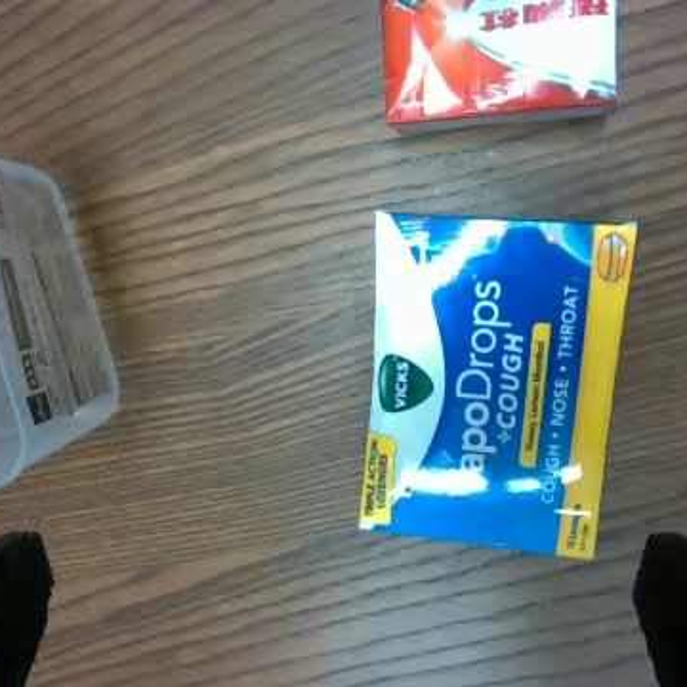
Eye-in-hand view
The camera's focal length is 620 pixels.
> Is my end effector aligned on the yellow label at 380,449 inside 2cm? (Y/N)
N
> Please give the horizontal and the vertical move that line up the jaws with the red box at 495,60.
Right by 4.9cm, up by 7.1cm
> Approach-axis distance from fingertips to the red box at 495,60, please.
Approximately 13.8cm
> From the fingertips, how far forward (along the gripper axis) is the yellow label at 380,449?
Approximately 10.7cm
